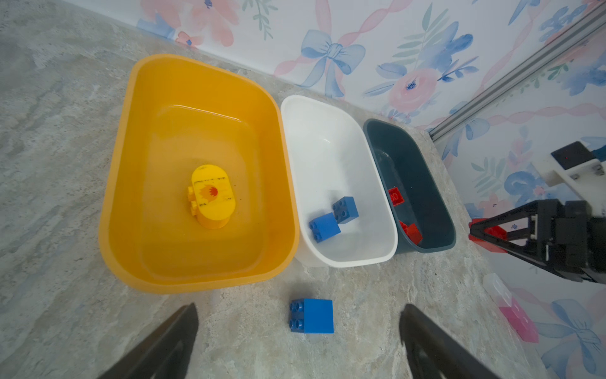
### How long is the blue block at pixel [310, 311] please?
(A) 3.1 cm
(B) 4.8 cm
(B) 4.8 cm

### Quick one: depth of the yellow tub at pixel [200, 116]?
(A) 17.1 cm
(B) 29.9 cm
(B) 29.9 cm

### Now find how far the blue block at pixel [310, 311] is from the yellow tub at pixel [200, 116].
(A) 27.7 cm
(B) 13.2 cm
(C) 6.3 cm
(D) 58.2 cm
(A) 27.7 cm

